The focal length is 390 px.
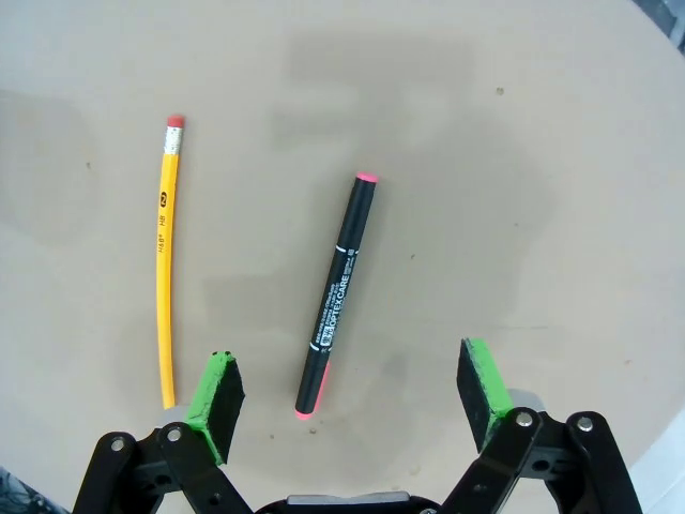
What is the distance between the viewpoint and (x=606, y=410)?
22.1 cm

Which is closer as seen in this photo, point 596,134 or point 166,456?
point 166,456

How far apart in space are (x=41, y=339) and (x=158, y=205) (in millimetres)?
142

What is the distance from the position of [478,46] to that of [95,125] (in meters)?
0.18

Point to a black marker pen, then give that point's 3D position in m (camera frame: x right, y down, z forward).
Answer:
(339, 295), at (-0.002, 0.014, 0.175)

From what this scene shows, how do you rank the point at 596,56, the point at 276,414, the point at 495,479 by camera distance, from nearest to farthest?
the point at 495,479, the point at 596,56, the point at 276,414

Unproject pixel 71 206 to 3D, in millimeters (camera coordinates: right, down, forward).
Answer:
(-143, -31, 167)

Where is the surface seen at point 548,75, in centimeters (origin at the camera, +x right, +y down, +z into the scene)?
(9.3, -8.6, 14.5)

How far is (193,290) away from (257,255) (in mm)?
40

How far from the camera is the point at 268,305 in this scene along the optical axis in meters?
0.19

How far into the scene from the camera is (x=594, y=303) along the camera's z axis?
188 mm

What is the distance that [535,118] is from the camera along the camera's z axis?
0.15m

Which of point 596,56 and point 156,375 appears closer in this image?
point 596,56

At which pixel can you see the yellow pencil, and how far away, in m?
[166,258], 0.174 m

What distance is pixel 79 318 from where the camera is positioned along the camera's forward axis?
0.19 m

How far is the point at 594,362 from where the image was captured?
0.20 metres

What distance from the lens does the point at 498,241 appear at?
175mm

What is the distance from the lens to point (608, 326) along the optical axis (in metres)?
0.19

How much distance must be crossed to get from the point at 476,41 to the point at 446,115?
3.7 centimetres
